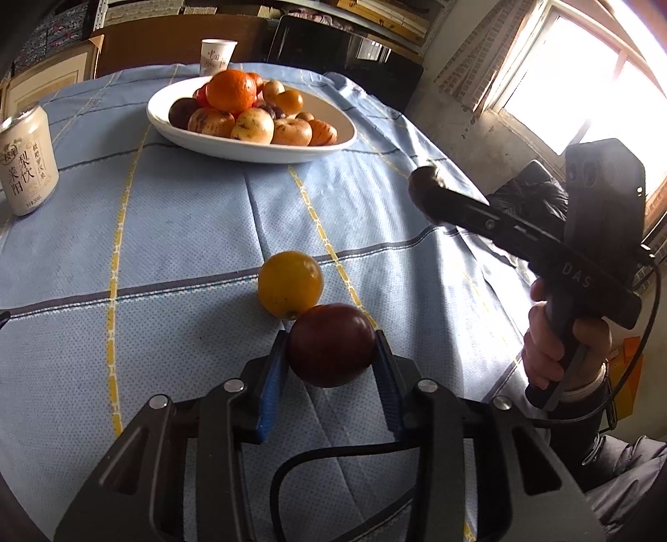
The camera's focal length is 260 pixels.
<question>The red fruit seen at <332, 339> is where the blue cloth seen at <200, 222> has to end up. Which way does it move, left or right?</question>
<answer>right</answer>
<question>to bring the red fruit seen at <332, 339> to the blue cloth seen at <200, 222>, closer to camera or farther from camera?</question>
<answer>farther</answer>
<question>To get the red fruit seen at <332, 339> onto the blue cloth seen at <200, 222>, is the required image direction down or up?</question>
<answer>up</answer>
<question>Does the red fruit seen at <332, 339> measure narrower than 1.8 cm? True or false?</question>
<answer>false</answer>
